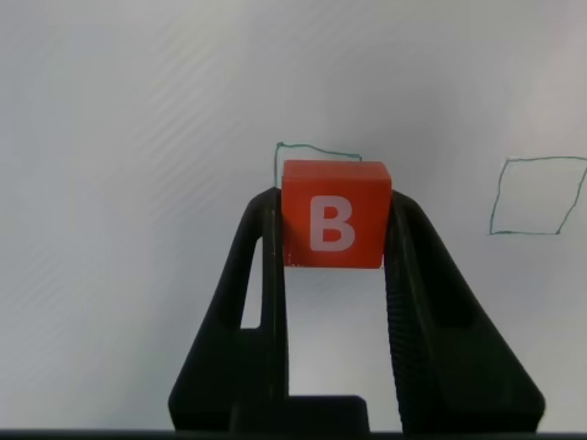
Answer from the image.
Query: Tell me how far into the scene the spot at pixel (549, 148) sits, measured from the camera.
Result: It's roughly 0.185 metres from the lens.
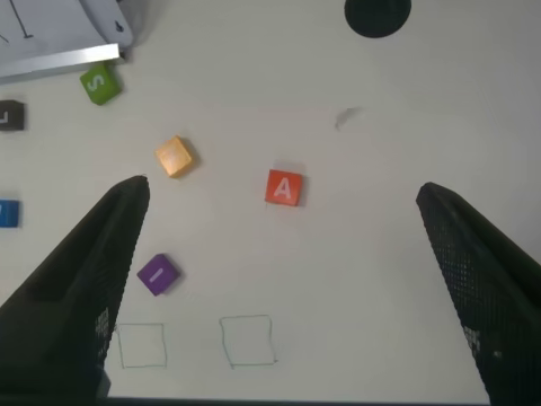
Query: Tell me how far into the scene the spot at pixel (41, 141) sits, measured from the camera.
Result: It's roughly 0.384 metres from the lens.
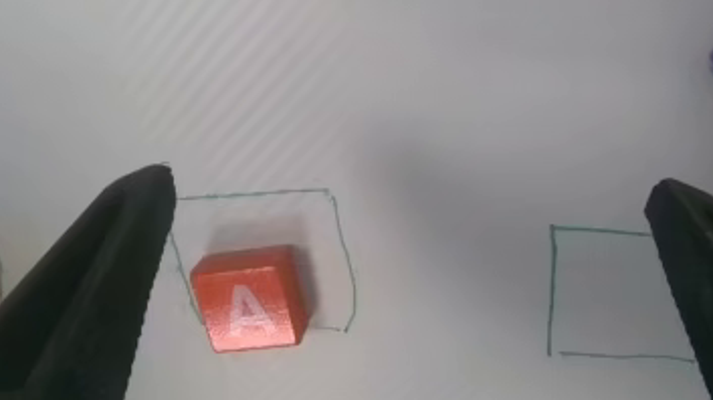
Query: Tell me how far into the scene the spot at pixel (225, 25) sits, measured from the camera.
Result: It's roughly 0.190 metres from the lens.
